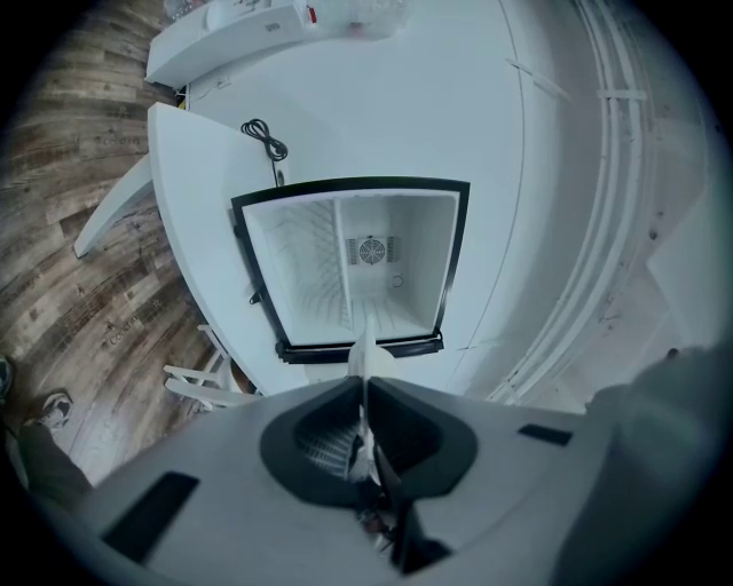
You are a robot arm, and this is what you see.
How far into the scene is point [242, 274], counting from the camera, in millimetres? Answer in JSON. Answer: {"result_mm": 328}
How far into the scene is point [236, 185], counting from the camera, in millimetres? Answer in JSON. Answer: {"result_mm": 290}
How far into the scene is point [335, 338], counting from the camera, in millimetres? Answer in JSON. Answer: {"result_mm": 474}
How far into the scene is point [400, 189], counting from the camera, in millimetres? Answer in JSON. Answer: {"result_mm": 277}
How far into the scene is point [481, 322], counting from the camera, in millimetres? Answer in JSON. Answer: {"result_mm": 1500}
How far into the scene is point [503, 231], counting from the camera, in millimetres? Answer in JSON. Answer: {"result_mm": 1015}
